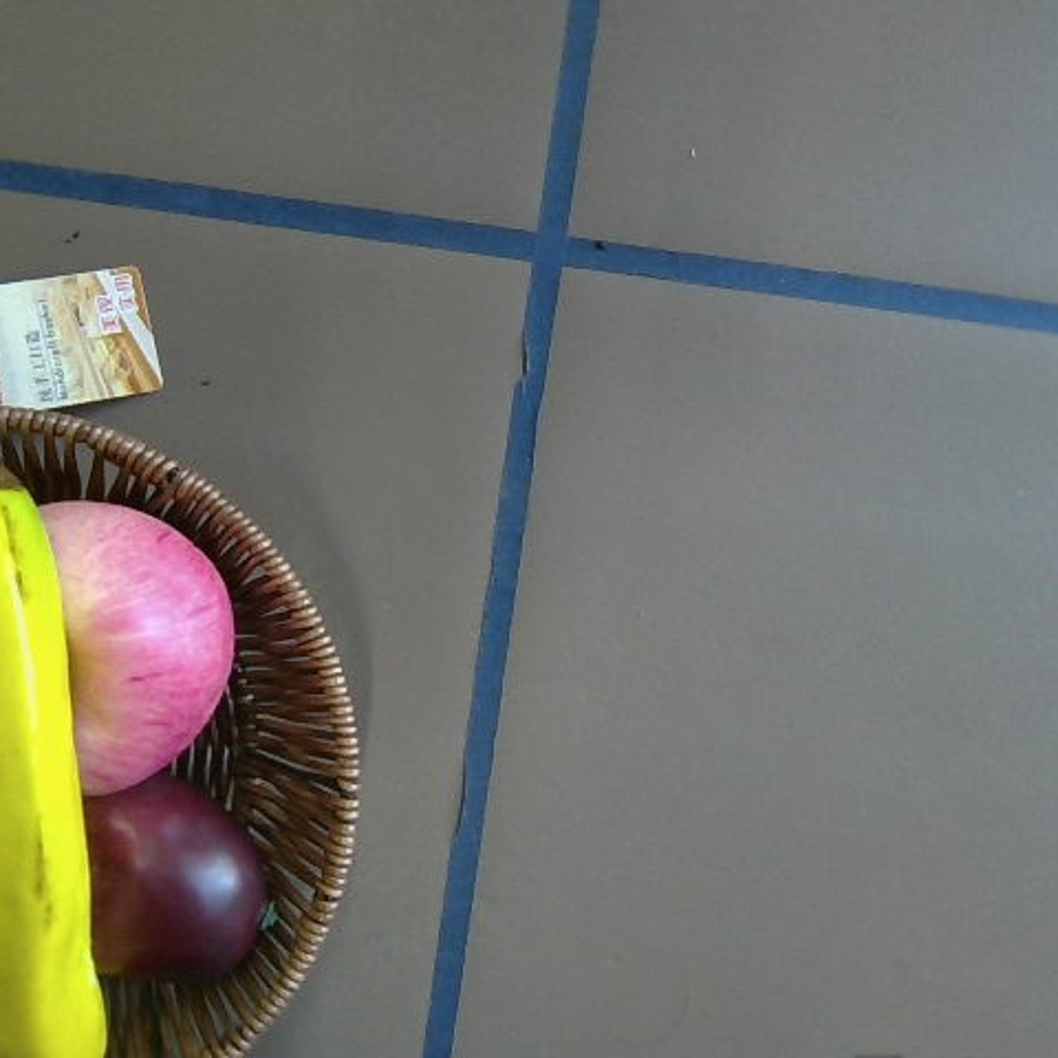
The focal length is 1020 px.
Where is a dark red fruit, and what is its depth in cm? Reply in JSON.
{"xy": [168, 882], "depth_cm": 29.3}
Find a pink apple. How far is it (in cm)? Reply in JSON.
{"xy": [137, 642], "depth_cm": 26.7}
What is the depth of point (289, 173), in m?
0.34
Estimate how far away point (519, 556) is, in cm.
35.1
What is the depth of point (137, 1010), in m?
0.33
